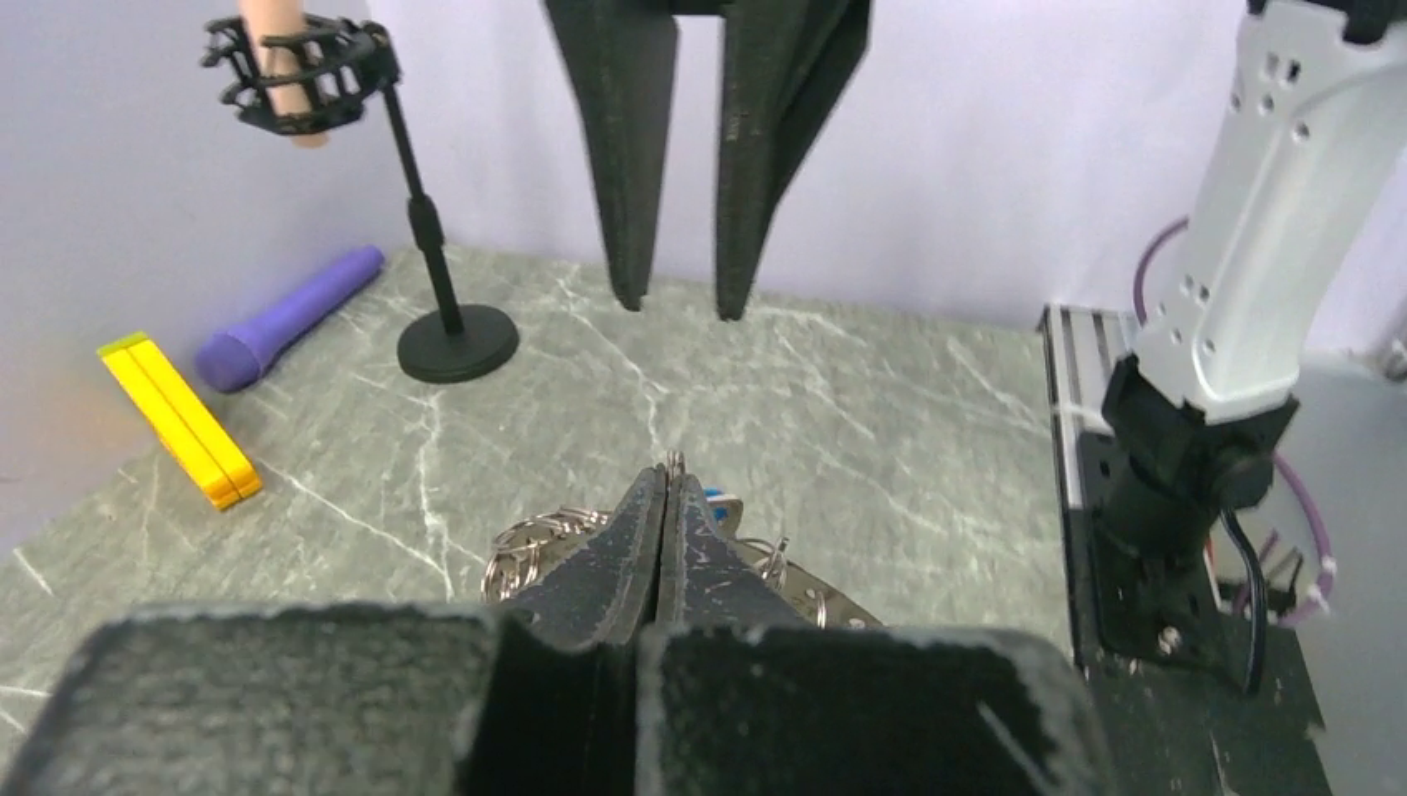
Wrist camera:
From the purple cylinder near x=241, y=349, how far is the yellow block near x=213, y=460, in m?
I'd say 0.150 meters.

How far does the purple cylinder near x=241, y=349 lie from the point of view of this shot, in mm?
Estimated at 621 millimeters.

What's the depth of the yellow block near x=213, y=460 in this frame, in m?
The yellow block near x=213, y=460 sits about 0.511 meters away.

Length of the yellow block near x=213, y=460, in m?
Somewhere around 0.147 meters.

